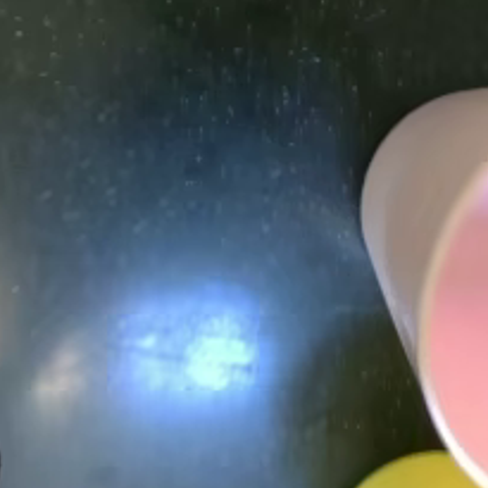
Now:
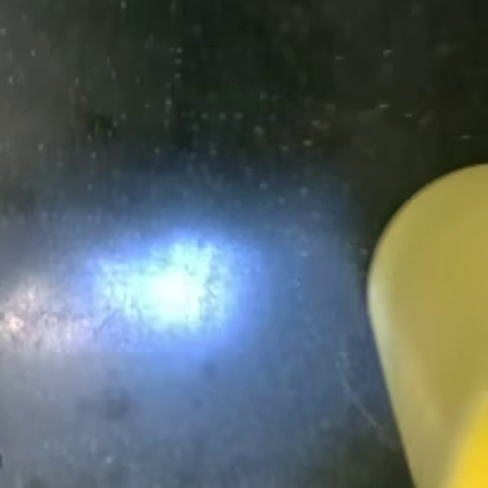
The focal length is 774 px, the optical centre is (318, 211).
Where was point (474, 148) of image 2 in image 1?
[406, 438]
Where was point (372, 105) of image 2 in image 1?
[315, 423]
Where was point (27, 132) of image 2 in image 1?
out of view
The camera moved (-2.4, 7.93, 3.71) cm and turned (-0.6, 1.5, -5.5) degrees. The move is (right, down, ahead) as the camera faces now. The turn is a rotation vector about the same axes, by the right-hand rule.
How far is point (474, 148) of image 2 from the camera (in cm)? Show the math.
Same point in image 1: (406, 438)
Lens distortion: small
Corrected for the turn = (406, 438) rotated by (0.6, -1.5, 5.5) degrees = (364, 435)
Disparity in y = 435 - 148 = 287 px
Pixels from centre = 435 - 211 = 224 px
Depth = (focal length · move down - pixels from centre · move ahead) / disparity = (774 · 7.93 - 224 · 3.71) / 287 = (6137.82 - 831.04) / 287 = 5306.78 / 287 = 18.5 cm
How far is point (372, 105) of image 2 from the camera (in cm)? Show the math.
Same point in image 1: (315, 423)
Lens distortion: small
Corrected for the turn = (315, 423) rotated by (0.6, -1.5, 5.5) degrees = (275, 412)
Disparity in y = 412 - 105 = 307 px
Pixels from centre = 412 - 211 = 201 px
Depth = (focal length · move down - pixels from centre · move ahead) / disparity = (774 · 7.93 - 201 · 3.71) / 307 = (6137.82 - 745.71) / 307 = 5392.11 / 307 = 17.6 cm
